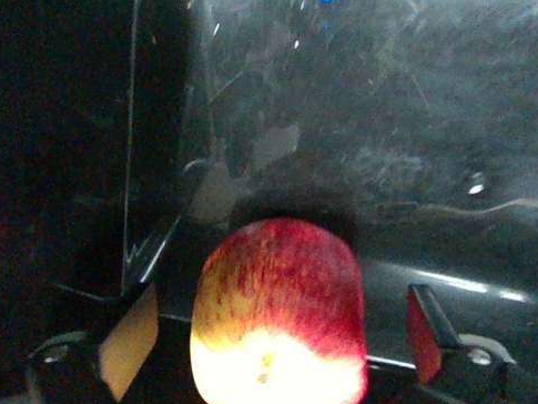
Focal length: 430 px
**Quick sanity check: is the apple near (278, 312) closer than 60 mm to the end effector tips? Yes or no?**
Yes.

